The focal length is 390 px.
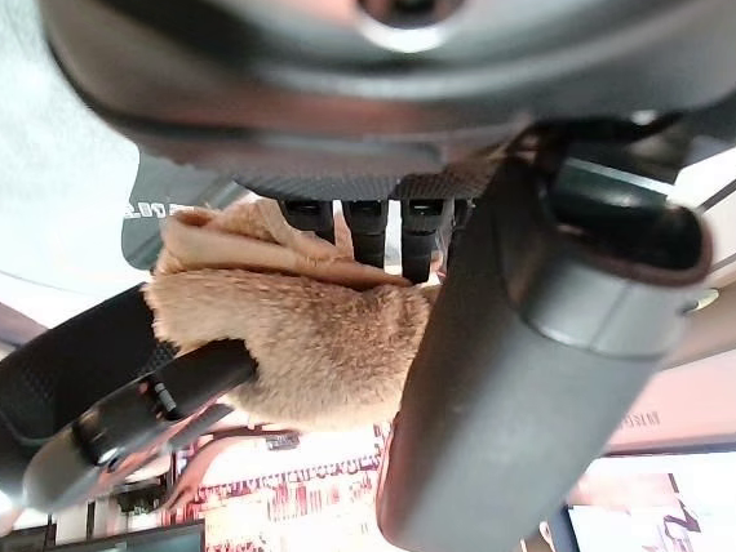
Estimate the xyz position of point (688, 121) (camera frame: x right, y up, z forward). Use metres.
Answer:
(0.043, 0.021, 0.053)

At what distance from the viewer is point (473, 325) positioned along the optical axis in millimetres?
60

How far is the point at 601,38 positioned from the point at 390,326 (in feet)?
0.40

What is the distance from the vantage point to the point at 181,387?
0.513 ft

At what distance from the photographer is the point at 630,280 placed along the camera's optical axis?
48 millimetres

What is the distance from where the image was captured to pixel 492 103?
0.162 feet

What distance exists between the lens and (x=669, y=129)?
2.09 inches

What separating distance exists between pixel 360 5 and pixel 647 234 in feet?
0.16

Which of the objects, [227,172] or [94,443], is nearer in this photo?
[227,172]

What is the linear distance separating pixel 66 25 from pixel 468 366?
0.228 feet

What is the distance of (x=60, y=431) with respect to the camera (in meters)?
0.17

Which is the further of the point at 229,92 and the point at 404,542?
the point at 404,542

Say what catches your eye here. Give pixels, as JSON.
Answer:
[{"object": "cloth", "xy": [300, 325]}]

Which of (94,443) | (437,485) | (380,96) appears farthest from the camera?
(94,443)

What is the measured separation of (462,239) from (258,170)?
38 millimetres

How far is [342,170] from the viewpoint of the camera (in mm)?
70

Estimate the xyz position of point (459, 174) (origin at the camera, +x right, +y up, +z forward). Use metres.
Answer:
(0.018, 0.019, 0.077)

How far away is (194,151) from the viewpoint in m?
0.06
